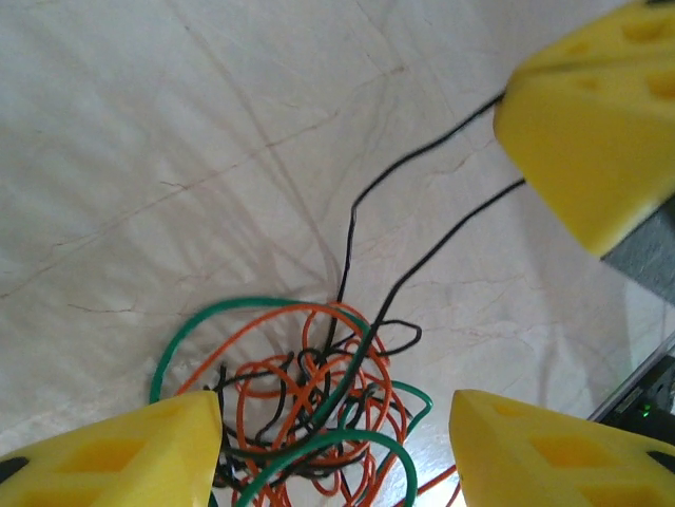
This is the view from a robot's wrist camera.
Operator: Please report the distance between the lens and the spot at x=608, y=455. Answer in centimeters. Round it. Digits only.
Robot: 6
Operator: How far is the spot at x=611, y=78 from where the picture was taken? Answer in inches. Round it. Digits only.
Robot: 3
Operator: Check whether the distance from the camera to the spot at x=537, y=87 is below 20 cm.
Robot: yep
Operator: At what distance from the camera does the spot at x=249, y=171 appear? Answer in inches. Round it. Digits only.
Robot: 5
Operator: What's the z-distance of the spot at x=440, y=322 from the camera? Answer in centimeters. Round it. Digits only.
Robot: 20
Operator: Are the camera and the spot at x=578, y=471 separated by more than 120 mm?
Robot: nope
